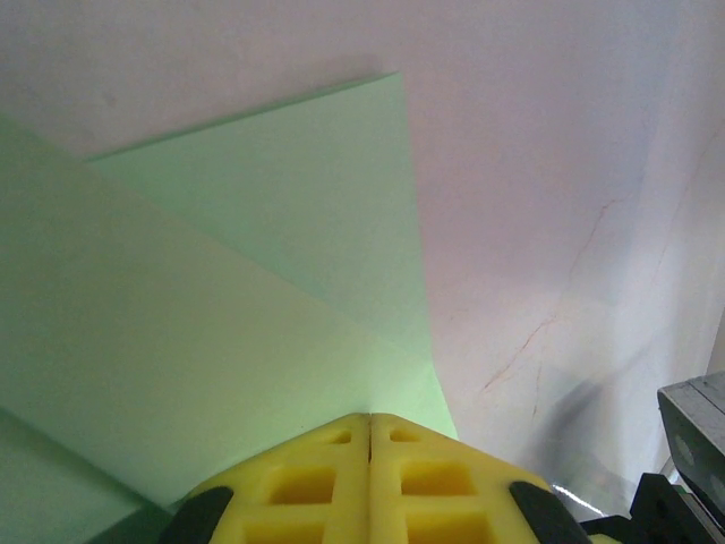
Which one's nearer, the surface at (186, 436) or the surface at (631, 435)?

surface at (186, 436)

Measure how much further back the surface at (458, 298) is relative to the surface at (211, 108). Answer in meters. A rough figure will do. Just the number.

0.05

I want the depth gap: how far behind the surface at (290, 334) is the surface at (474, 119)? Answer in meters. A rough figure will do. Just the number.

0.02

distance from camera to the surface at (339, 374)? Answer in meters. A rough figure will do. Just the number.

0.09

